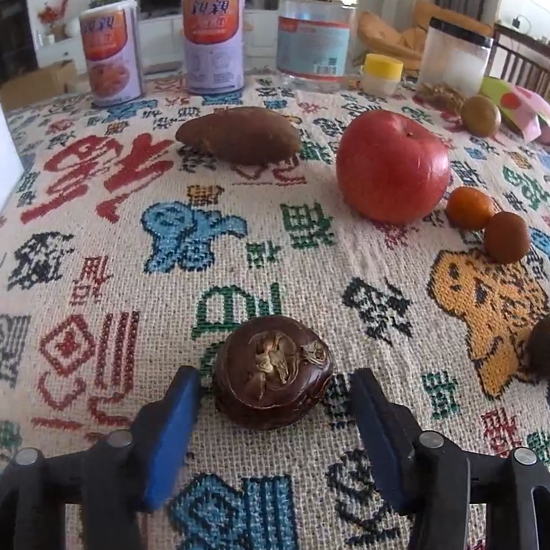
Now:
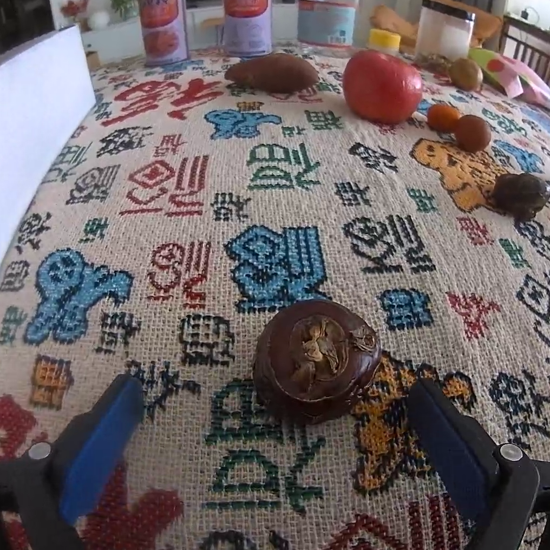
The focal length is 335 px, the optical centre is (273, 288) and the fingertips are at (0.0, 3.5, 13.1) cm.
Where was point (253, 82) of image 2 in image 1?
[211, 149]
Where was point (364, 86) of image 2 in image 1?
[369, 172]
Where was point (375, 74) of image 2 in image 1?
[388, 157]
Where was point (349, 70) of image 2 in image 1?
[347, 139]
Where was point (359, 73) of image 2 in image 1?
[362, 151]
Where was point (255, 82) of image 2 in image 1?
[215, 149]
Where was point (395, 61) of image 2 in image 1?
[415, 134]
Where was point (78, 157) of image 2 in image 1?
out of view
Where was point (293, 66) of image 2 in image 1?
[267, 128]
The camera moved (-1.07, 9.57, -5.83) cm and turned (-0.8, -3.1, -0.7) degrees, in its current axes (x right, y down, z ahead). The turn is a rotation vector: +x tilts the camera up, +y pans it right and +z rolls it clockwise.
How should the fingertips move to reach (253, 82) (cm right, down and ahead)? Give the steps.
Same point in image 1: (211, 149)
Lens distortion: too large to triangulate
Depth by eye ~ 27.1 cm
Right of the camera ~ -1.9 cm
Down from the camera ~ -19.3 cm
From the fingertips = (right, down, depth) - fingertips = (-1.9, -19.3, 27.1) - (0.0, 3.5, 13.1) = (-1.9, -22.8, 14.0) cm
Would closing now pinch that exact spot? no
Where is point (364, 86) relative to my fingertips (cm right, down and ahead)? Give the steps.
Same point in image 1: (369, 172)
Lens distortion: too large to triangulate
Depth by eye ~ 21.5 cm
Right of the camera ~ 6.9 cm
Down from the camera ~ -15.4 cm
From the fingertips = (right, down, depth) - fingertips = (6.9, -15.4, 21.5) - (0.0, 3.5, 13.1) = (6.9, -18.9, 8.4) cm
Would closing now pinch that exact spot? no
